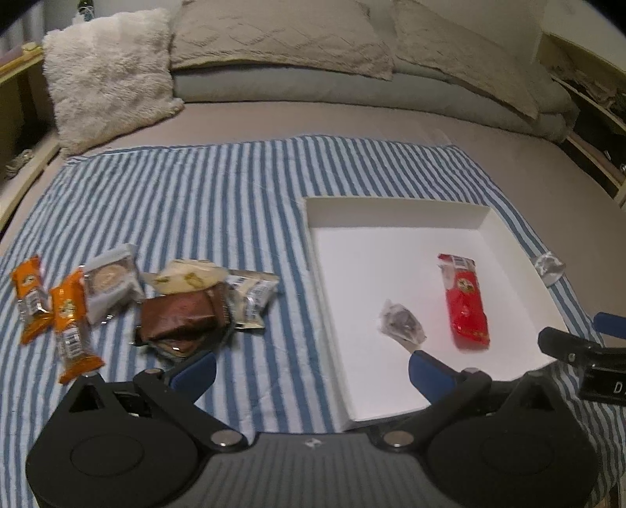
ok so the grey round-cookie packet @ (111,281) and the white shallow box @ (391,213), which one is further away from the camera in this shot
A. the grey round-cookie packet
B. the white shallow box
B.
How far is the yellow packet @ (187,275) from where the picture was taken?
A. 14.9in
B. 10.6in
B.
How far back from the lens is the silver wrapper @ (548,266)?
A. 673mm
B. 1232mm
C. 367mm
C.
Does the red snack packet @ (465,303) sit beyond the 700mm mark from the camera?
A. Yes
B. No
B.
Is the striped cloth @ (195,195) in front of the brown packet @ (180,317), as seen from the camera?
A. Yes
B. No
B.
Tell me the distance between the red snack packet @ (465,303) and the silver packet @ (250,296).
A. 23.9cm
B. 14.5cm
A.
